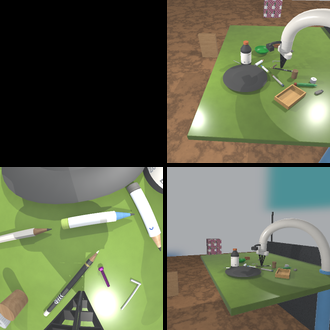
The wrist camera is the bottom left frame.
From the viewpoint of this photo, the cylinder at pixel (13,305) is 120 mm away.
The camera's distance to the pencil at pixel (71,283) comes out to 140 mm.
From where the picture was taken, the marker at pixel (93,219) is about 121 mm away.
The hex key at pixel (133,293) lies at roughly 142 mm from the camera.
